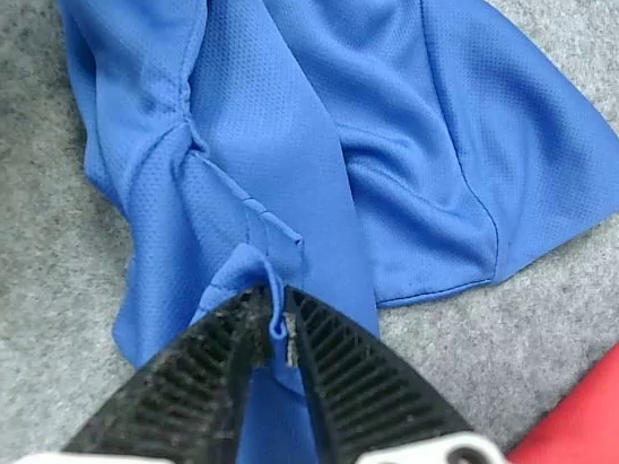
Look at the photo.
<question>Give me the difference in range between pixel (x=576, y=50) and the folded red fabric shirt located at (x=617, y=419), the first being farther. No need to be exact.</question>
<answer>6 centimetres.</answer>
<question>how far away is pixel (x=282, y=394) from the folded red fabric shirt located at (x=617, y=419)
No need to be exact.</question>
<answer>12 centimetres.</answer>
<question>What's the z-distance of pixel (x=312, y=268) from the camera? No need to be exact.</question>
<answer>15 centimetres.</answer>
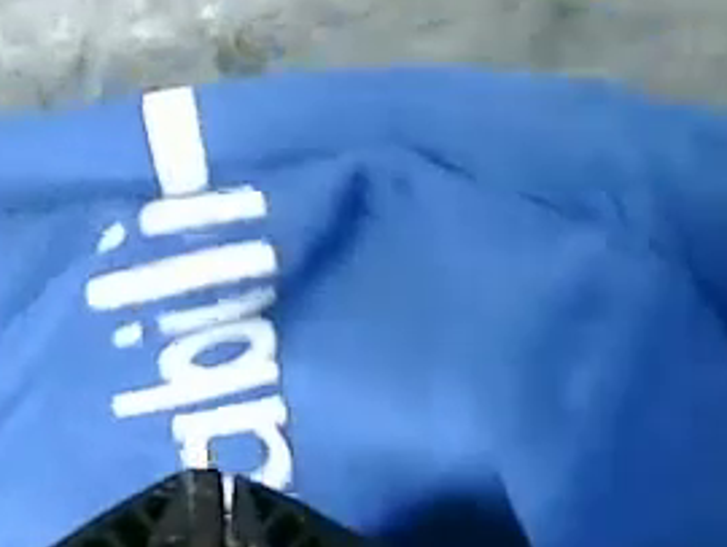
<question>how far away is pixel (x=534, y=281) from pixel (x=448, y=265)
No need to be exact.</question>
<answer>1 centimetre.</answer>
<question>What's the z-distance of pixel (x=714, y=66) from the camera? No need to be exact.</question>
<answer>14 centimetres.</answer>
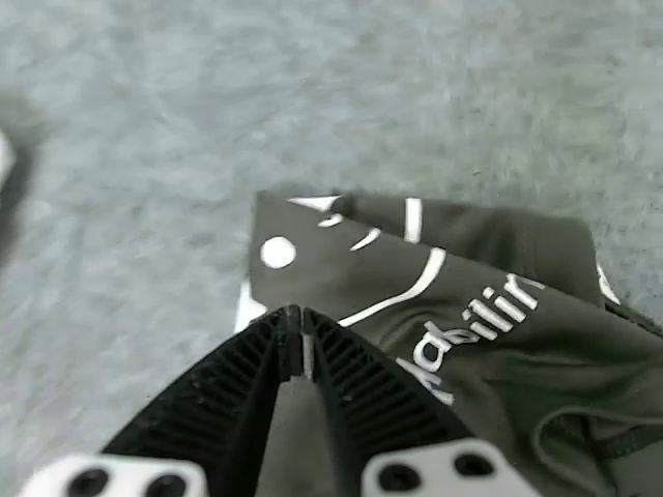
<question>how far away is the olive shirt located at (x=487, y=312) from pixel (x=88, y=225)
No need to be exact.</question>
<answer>15 centimetres.</answer>
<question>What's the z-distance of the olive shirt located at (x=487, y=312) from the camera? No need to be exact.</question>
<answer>16 centimetres.</answer>
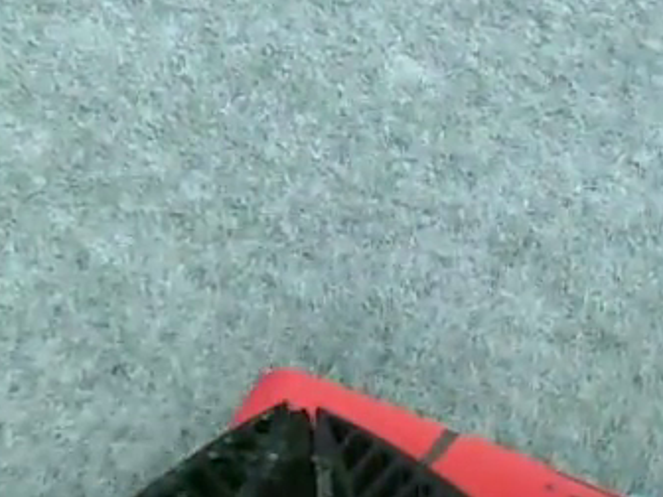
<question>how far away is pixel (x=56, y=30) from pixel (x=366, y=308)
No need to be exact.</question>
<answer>10 centimetres.</answer>
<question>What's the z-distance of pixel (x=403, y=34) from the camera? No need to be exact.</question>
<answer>25 centimetres.</answer>
